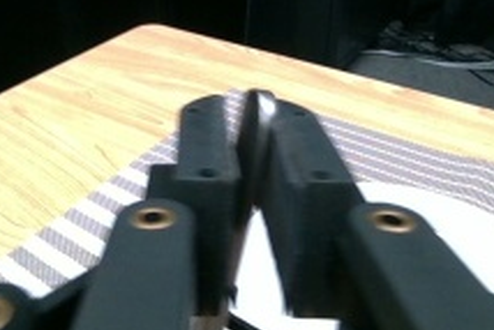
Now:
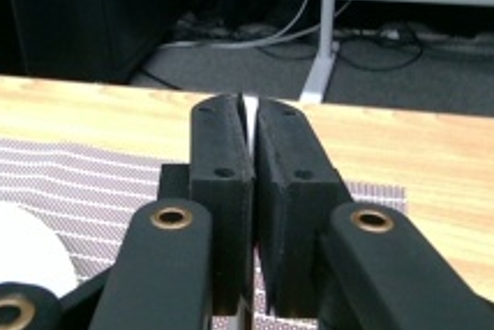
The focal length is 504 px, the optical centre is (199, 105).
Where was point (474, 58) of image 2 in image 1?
out of view
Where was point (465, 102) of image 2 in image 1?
out of view
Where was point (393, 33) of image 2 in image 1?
out of view
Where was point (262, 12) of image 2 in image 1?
[482, 34]
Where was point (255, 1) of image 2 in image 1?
[476, 20]
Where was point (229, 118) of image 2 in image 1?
on the gripper
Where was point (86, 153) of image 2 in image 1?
out of view
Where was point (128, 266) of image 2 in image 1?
on the gripper
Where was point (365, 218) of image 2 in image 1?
on the gripper
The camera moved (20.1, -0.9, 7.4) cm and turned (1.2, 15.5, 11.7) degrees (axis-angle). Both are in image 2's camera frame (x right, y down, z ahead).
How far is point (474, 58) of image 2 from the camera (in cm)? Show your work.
Same point in image 1: out of view, so can't triangulate
Depth by eye ~ 168.5 cm
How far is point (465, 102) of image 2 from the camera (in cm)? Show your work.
Same point in image 1: out of view, so can't triangulate
Depth by eye ~ 146.8 cm
